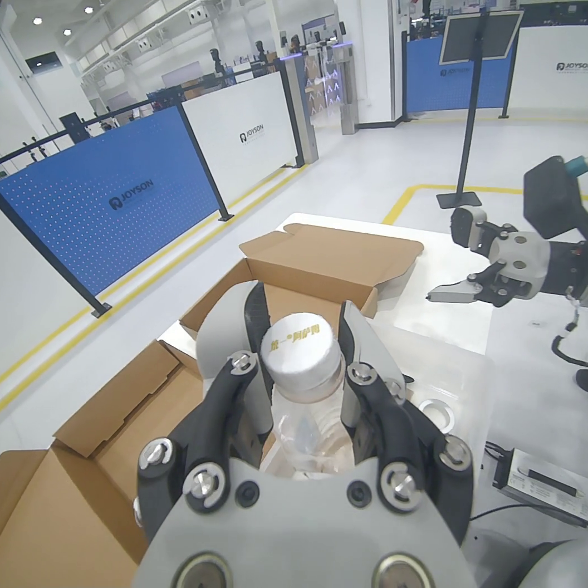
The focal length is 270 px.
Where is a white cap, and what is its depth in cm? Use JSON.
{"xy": [299, 349], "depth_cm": 11.1}
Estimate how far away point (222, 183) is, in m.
2.737
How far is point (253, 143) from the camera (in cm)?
289.6
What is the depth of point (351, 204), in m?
2.422
